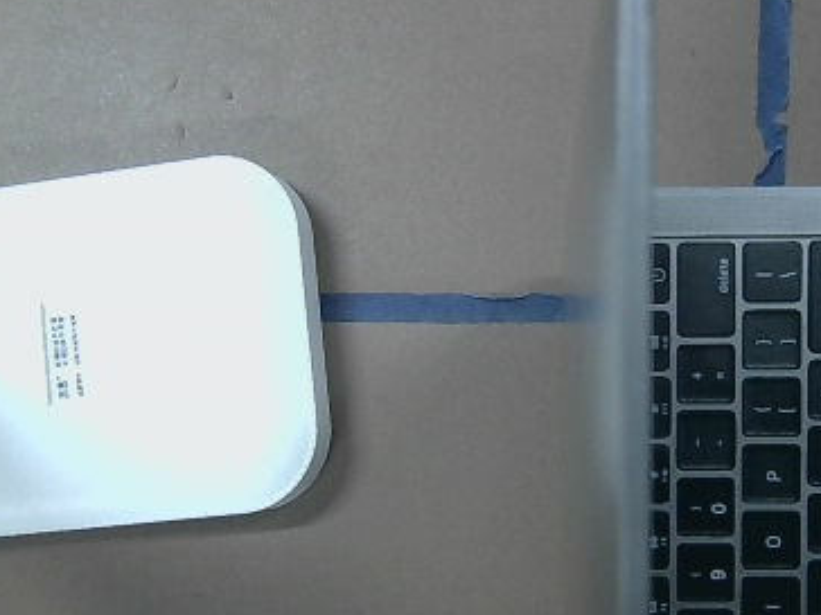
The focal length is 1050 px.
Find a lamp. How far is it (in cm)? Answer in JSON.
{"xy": [89, 343], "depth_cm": 35.9}
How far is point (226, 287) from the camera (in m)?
0.351
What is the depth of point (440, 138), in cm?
35.5
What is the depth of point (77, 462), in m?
0.363
